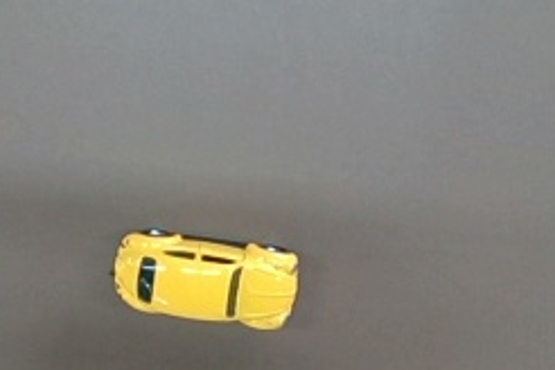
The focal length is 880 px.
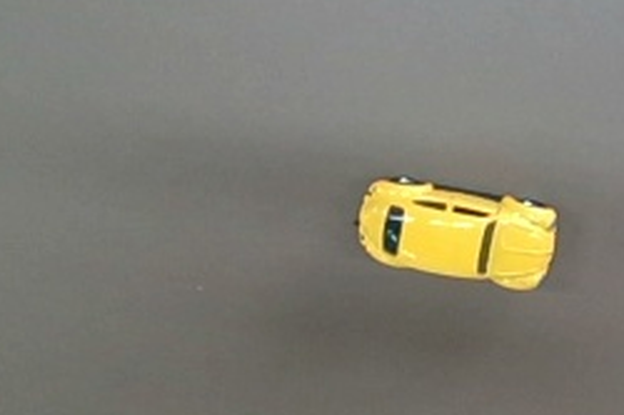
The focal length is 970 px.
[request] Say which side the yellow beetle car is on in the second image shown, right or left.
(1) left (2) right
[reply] 2
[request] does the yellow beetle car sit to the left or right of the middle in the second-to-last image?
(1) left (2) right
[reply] 1
